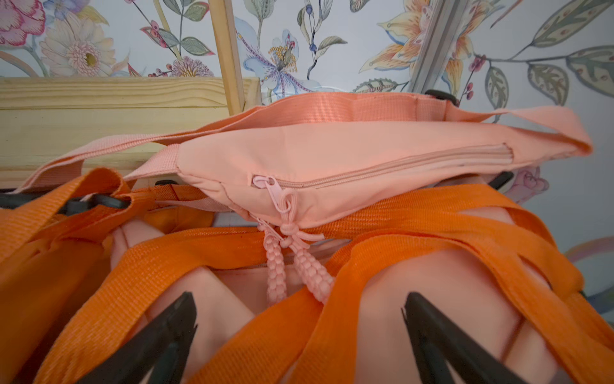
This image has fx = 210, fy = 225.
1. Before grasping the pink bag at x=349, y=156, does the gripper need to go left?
No
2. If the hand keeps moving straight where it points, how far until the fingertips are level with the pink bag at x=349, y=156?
10.9 centimeters.
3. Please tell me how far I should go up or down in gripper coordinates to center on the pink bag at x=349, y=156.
Up: 2.7 centimeters.
